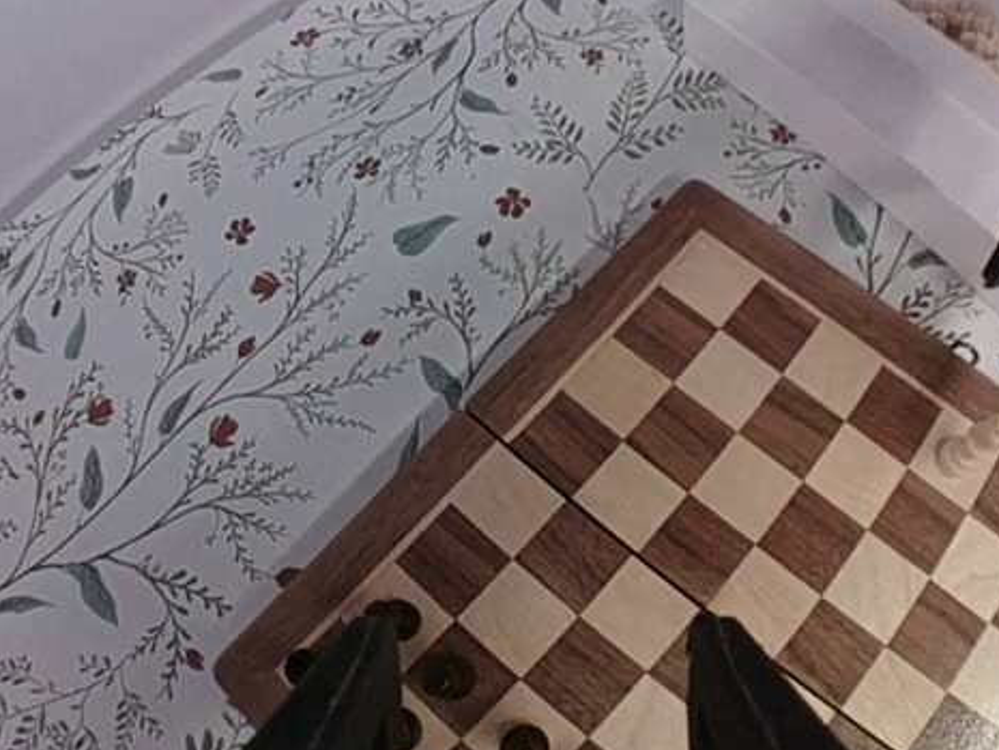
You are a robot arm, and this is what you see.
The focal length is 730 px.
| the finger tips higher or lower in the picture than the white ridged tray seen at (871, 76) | Lower. |
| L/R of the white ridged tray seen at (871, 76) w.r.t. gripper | Right. |
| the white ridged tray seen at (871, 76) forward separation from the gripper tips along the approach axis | 32.2 centimeters. |
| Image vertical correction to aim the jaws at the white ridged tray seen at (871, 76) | Up. |
